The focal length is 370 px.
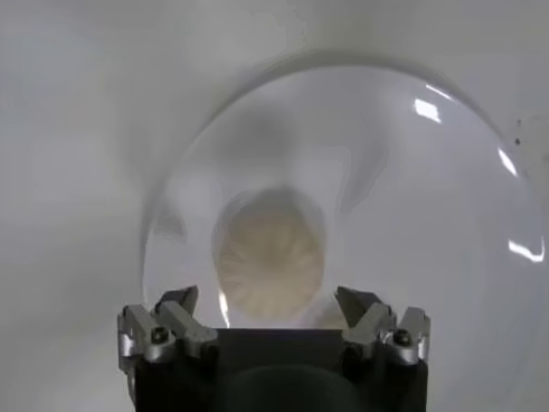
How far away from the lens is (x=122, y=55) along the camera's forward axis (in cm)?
27.2

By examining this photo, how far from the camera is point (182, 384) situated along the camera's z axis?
12.8 centimetres

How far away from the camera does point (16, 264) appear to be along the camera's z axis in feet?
0.850

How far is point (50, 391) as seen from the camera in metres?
0.263

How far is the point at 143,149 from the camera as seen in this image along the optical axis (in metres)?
0.275

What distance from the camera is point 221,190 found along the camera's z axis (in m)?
0.275

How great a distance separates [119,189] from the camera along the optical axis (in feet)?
0.892

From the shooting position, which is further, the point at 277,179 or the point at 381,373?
the point at 277,179

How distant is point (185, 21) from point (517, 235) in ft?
1.042

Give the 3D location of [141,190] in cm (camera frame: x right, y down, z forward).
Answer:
(-10.2, -1.2, 27.4)

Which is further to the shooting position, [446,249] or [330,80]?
[446,249]

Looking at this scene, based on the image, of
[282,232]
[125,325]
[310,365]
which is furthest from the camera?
[282,232]

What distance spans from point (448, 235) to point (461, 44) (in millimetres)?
160

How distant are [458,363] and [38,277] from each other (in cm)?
34.5

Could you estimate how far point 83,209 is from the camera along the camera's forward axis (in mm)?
267

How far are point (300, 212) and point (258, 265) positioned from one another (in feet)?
0.175

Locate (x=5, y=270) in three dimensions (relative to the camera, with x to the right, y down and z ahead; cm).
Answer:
(-20.1, 4.8, 25.8)

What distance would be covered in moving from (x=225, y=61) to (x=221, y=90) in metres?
0.023

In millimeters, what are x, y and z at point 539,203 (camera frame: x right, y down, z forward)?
(228, -2, 329)

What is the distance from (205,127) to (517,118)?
26.5 centimetres

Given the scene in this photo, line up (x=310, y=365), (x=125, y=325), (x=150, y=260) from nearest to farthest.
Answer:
(x=310, y=365) < (x=125, y=325) < (x=150, y=260)

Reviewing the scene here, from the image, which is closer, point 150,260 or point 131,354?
point 131,354

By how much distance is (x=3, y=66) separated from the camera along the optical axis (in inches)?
10.24
